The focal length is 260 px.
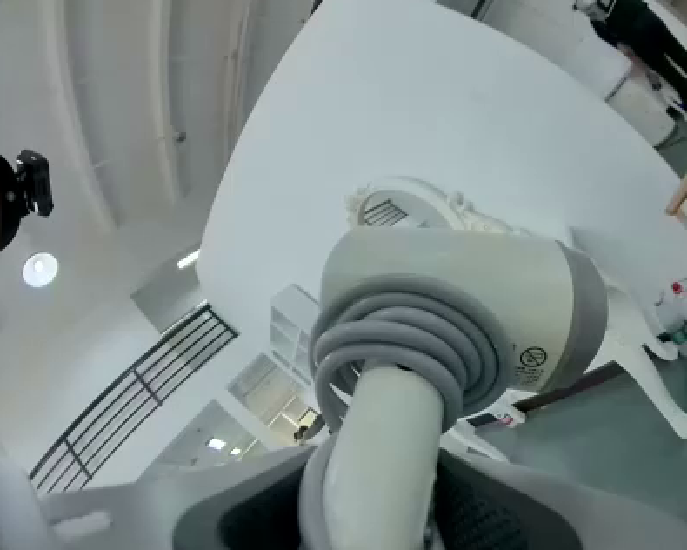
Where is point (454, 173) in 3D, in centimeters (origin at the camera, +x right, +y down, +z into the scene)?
(42.8, -41.9, 98.4)

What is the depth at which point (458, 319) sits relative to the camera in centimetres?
9.0

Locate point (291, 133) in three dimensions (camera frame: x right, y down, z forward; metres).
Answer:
(-0.291, -0.772, 1.400)

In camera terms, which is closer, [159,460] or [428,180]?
[428,180]

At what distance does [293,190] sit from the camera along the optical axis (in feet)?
5.30

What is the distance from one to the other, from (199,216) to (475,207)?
5203 mm

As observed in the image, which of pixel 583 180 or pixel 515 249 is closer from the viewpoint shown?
pixel 515 249

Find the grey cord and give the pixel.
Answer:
(399, 331)

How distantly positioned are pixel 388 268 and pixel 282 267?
83.54 inches

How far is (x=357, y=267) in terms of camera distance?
0.11 m

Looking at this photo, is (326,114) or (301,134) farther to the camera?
(301,134)

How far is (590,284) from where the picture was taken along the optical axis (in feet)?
0.29

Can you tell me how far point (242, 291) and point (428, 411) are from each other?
3185mm

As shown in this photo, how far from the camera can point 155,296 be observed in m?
4.69

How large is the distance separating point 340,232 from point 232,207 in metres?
1.15

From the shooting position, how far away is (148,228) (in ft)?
14.06

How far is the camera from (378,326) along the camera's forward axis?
0.09 m

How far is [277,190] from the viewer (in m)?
1.70
